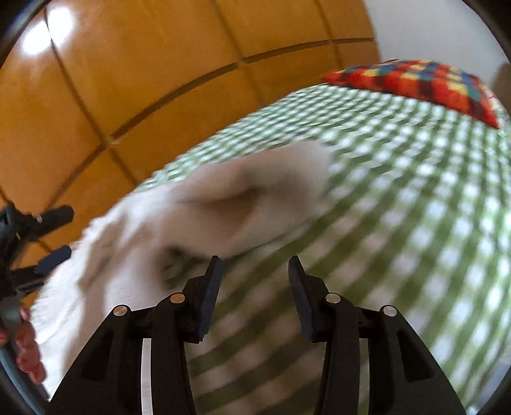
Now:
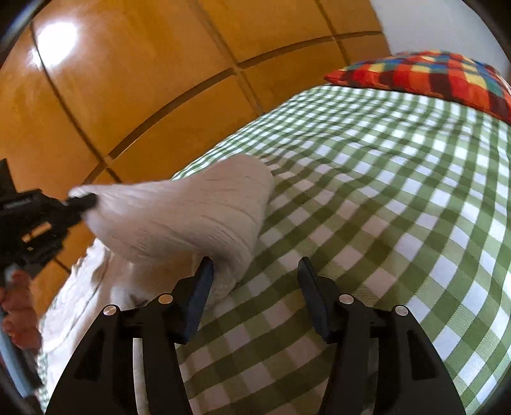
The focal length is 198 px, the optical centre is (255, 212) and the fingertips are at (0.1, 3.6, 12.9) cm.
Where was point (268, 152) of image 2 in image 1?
[277, 137]
